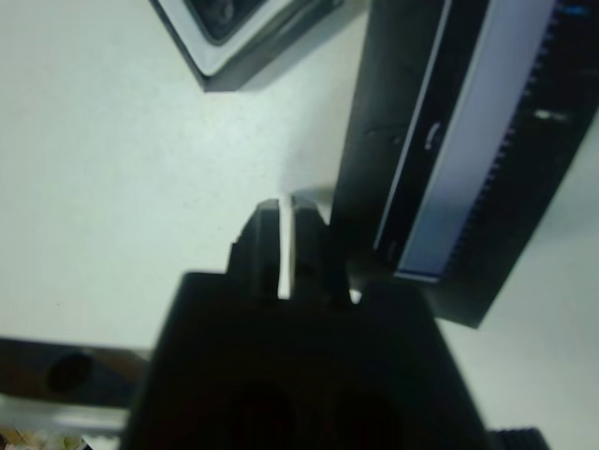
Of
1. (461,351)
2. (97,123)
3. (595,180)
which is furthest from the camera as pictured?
(97,123)

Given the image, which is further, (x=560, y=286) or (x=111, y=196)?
(x=111, y=196)

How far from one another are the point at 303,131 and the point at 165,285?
0.463ft

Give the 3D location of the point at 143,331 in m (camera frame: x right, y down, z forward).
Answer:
(-0.114, 0.085, 0.225)

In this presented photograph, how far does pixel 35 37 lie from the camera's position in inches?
5.61

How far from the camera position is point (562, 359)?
11.0 cm

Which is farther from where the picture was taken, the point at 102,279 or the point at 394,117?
the point at 102,279

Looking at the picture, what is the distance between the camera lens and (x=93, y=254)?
0.674 feet

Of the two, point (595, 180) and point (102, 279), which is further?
point (102, 279)

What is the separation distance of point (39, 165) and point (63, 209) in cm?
3.2

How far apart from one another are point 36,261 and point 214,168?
23.1 cm

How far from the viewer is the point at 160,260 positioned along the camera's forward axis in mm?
178

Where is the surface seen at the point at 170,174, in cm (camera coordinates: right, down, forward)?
(-5.9, -2.7, 14.5)

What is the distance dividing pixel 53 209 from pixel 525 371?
0.973 ft

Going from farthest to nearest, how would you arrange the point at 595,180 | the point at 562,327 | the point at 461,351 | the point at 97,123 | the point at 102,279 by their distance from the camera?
1. the point at 102,279
2. the point at 97,123
3. the point at 461,351
4. the point at 562,327
5. the point at 595,180

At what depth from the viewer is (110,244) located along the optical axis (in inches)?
7.56

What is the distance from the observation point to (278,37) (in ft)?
0.29

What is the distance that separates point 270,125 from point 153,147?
0.07 metres

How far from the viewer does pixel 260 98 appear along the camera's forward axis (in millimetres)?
110

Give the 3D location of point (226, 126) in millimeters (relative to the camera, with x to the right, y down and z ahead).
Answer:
(-24, -44, 120)

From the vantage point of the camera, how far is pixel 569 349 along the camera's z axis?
0.351 ft

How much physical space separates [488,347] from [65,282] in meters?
0.31

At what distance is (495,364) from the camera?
0.397ft
